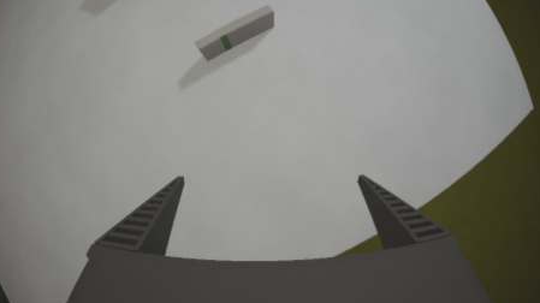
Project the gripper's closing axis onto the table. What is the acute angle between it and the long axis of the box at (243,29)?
28°.
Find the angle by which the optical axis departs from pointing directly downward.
1°.
